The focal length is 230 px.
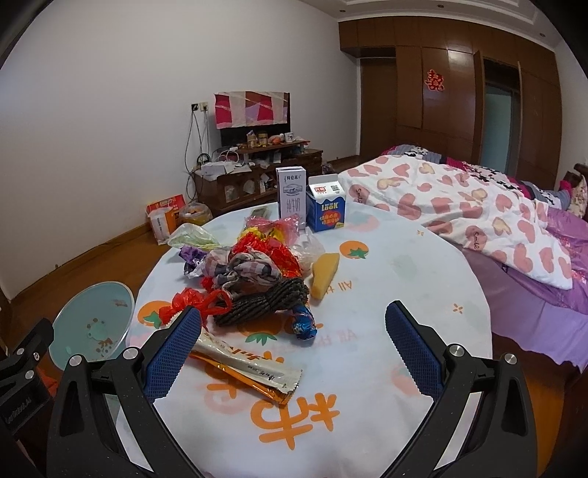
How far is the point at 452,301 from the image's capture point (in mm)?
266

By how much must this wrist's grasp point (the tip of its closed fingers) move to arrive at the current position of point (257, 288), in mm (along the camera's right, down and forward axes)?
(-42, 22, 146)

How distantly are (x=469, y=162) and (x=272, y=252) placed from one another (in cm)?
337.2

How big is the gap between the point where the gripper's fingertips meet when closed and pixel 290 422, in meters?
0.129

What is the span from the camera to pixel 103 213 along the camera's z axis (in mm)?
1457

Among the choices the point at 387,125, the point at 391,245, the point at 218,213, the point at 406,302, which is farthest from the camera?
the point at 387,125

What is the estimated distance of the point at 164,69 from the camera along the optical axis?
1.339 meters

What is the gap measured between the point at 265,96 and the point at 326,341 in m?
2.465

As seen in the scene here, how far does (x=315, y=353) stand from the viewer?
0.233m

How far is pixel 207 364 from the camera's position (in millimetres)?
212

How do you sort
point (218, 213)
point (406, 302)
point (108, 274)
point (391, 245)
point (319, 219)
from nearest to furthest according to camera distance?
point (406, 302), point (391, 245), point (319, 219), point (108, 274), point (218, 213)

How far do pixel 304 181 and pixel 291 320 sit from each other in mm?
272

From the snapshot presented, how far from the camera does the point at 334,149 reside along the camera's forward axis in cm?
357.0

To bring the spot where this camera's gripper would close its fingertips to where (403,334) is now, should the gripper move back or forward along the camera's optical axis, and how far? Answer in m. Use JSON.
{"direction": "back", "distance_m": 0.045}

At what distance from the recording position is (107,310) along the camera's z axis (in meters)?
0.351

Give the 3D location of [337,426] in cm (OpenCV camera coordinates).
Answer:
(4.1, 16.5, 14.9)

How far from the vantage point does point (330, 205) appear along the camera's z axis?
458 mm

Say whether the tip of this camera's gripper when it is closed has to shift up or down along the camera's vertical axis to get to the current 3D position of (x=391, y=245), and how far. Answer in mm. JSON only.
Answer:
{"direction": "up", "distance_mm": 30}

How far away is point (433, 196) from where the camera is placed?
0.822 metres

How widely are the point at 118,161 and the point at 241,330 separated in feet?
6.451

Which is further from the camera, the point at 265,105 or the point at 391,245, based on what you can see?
the point at 265,105

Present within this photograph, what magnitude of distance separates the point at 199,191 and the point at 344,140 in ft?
9.137

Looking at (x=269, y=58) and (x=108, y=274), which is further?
(x=269, y=58)

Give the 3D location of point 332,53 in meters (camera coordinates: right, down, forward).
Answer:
(0.676, -3.040, 2.692)

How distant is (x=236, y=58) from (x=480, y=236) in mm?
2577

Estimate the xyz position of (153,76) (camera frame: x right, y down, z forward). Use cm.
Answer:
(-119.2, -143.9, 130.7)

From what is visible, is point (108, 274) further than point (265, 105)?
No
